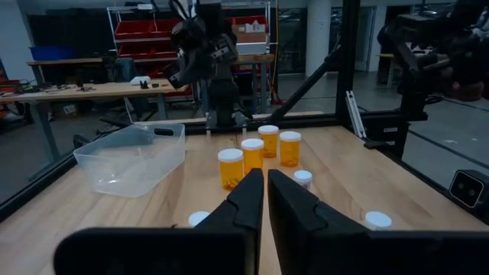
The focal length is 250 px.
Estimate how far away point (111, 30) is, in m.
4.74
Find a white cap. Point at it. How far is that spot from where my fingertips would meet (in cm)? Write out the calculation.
Where the fingertips would meet: at (269, 183), depth ≈ 11.0 cm
White cap: at (230, 155), depth ≈ 44.1 cm
Forward = object depth − fingertip depth = 44.1 − 11.0 = 33.1 cm
Right of the fingertips ≈ -3.8 cm
Down from the fingertips ≈ 0.9 cm
Distance = √(forward² + right² + down²) = √(33.1² + (-3.8)² + 0.9²) = 33.3 cm
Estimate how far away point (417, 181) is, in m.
0.46
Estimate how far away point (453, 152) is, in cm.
237.3
